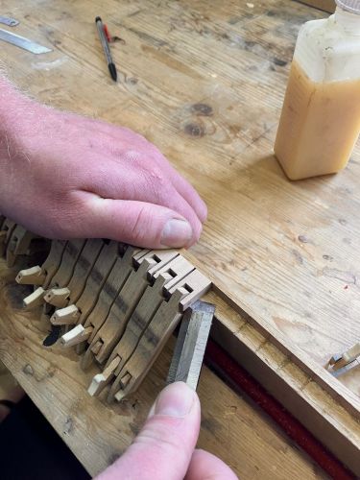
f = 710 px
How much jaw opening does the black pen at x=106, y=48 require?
0.9 centimetres.
